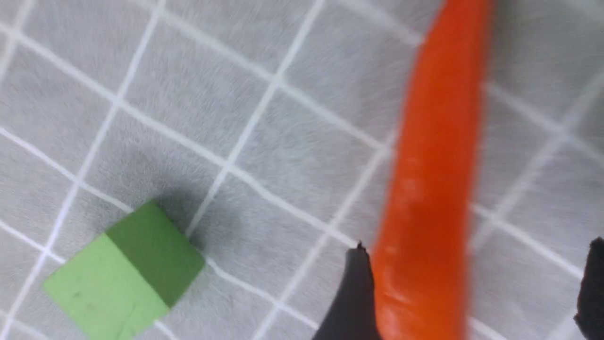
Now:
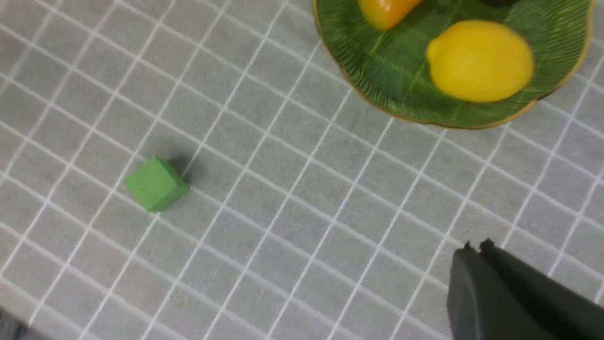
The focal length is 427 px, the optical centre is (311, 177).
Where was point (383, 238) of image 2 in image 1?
out of view
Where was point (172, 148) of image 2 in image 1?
[159, 172]
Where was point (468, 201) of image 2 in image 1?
out of view
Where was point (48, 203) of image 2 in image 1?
out of view
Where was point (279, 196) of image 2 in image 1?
hidden
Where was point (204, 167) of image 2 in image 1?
[234, 218]
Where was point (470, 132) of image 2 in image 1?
out of view
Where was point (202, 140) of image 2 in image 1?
[227, 158]
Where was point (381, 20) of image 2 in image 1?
out of view
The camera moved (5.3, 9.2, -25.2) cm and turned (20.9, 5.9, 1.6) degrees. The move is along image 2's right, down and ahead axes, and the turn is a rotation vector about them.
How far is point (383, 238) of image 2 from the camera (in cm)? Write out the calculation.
In image 1: out of view, so can't triangulate
Estimated depth ≈ 40.3 cm
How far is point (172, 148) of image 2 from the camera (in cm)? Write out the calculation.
In image 1: (159, 172)
Lens distortion: small
Without the rotation = (159, 172) rotated by (-20.9, -5.9, -1.6) degrees = (96, 344)
Disparity in y = 344 - 148 = 196 px
Pixels from centre = 344 - 177 = 167 px
Depth = (focal length * move down - pixels from centre * move ahead) / disparity = (427 * 9.2 - 167 * (-25.2)) / 196 = (3928.4 - (-4208.4)) / 196 = 8136.8 / 196 = 41.5 cm
